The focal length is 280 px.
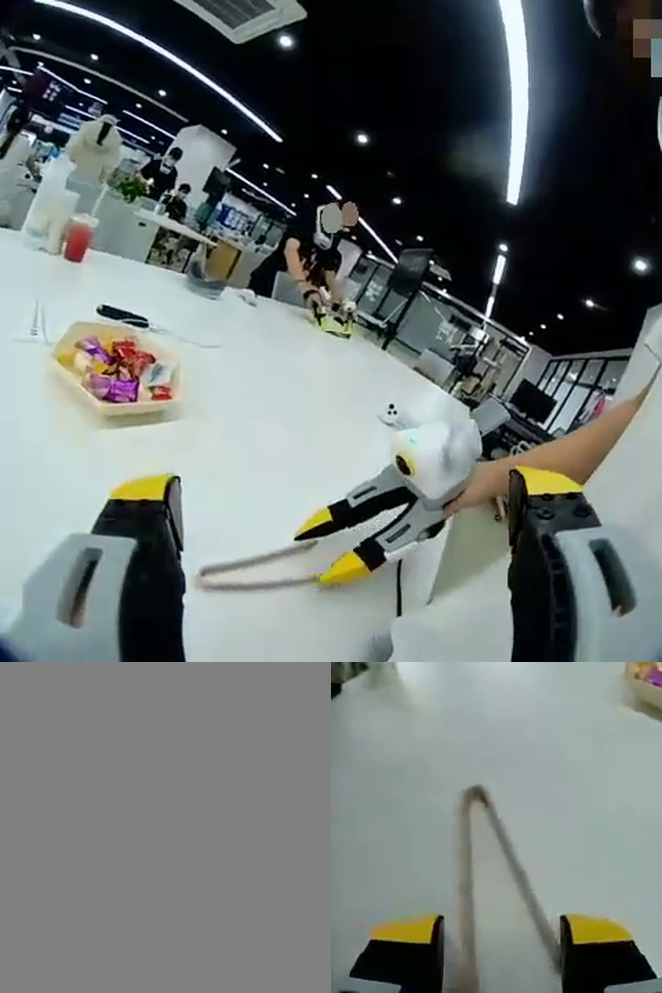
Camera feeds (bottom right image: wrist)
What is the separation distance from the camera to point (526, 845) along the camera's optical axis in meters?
0.177

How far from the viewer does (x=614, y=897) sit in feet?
0.469

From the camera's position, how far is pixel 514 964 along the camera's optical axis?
5.17 inches

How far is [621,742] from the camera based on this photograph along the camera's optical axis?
0.224 metres

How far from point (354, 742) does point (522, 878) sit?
0.924 feet

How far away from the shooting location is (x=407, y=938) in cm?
8.7

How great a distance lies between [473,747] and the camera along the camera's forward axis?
0.255 metres

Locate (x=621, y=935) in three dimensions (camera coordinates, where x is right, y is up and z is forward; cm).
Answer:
(4.1, -3.8, 8.3)

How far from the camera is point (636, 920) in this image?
0.430 feet

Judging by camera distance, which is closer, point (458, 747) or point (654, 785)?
point (654, 785)

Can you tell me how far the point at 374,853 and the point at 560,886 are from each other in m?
0.132

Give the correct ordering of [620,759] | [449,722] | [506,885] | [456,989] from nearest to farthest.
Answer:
[456,989], [506,885], [620,759], [449,722]

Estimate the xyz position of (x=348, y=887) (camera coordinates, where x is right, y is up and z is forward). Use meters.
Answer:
(-0.103, -0.046, 0.176)

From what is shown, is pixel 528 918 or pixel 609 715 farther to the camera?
pixel 609 715

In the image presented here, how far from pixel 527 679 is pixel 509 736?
0.471 feet

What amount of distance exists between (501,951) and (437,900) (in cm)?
4.9

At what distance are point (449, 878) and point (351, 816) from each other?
11.8 cm

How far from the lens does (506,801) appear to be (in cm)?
20.3

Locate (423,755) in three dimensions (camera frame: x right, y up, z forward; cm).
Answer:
(-7.3, 6.9, 26.2)

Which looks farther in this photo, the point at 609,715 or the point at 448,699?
the point at 448,699

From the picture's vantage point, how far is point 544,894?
15.3 cm

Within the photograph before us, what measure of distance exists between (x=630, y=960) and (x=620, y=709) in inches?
10.51

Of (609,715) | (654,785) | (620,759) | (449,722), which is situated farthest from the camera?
(449,722)
